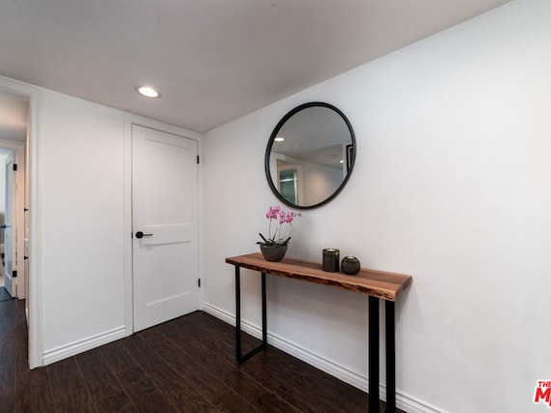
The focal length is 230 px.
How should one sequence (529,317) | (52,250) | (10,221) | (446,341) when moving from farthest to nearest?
(10,221), (52,250), (446,341), (529,317)

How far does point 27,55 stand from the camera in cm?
141

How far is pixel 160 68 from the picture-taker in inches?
61.4

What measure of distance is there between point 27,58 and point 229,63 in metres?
1.28

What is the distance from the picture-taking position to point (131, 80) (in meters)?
1.70

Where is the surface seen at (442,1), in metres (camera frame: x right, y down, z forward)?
(0.78, -0.96, 1.11)

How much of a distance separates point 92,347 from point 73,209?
1220 millimetres

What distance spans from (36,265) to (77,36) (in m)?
1.66

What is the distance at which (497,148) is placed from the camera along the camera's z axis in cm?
116

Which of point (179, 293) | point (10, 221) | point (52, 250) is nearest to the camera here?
point (52, 250)

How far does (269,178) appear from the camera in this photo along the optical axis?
2117 millimetres

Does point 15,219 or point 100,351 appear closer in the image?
point 100,351

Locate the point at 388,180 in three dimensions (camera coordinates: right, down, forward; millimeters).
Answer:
(713, -165, 1480)

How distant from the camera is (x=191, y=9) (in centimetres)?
111

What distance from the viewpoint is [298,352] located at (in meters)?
1.90

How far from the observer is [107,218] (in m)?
2.12

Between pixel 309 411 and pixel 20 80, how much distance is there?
9.92 ft

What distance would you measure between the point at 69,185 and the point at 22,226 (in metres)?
2.06

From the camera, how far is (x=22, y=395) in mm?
1463

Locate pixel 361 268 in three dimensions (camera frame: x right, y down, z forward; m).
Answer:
(0.58, 0.42, 1.57)

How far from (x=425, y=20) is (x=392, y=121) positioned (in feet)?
1.64

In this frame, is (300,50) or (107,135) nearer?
(300,50)

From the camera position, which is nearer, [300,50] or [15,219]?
[300,50]
